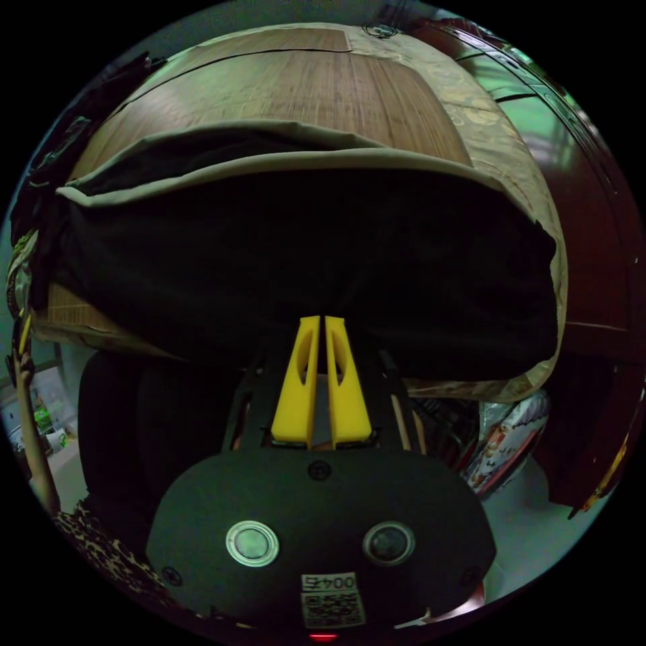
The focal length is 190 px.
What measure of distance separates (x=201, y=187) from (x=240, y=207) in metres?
0.067

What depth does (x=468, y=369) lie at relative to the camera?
0.202 metres

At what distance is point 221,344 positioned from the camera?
178 millimetres

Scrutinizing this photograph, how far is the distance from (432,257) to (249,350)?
21.9cm

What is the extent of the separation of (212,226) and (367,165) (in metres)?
0.176

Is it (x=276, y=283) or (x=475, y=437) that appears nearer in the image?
(x=276, y=283)

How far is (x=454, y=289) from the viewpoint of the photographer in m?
0.187

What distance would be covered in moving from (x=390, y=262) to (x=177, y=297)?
0.744 ft

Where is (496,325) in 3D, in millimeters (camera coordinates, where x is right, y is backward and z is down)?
(222, -186, -6)

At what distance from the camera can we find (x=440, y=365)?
20.4 cm

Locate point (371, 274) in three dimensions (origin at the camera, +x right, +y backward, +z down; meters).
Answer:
(0.047, -0.185, -0.056)

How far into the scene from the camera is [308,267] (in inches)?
7.19

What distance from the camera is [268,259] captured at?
0.589ft

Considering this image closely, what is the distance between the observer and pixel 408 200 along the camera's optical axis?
0.164m

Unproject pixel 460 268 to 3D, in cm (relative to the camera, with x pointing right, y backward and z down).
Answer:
(15.7, -18.1, -7.1)

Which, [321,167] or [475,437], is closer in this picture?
[321,167]

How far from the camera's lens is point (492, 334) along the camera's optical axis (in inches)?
7.31

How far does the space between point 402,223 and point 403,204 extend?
0.022 meters

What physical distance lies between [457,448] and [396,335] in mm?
397

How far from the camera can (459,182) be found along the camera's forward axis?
0.140 metres
